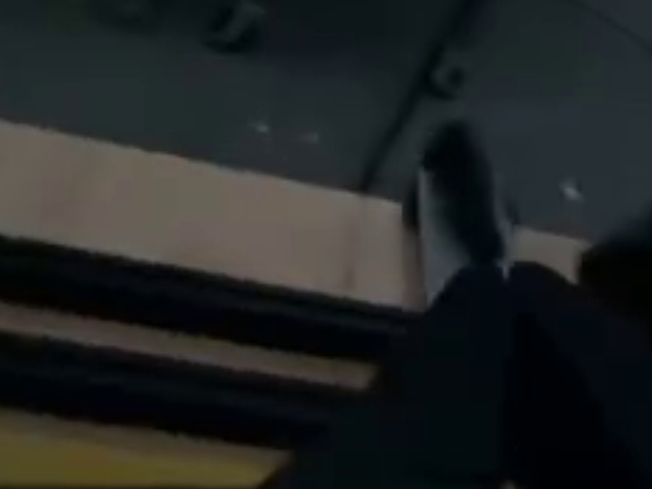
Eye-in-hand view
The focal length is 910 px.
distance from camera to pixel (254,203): 0.47 metres
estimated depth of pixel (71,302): 0.38 metres
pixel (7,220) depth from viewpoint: 0.42 metres
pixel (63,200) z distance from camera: 0.44 metres
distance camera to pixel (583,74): 2.57 metres
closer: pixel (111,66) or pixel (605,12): pixel (111,66)
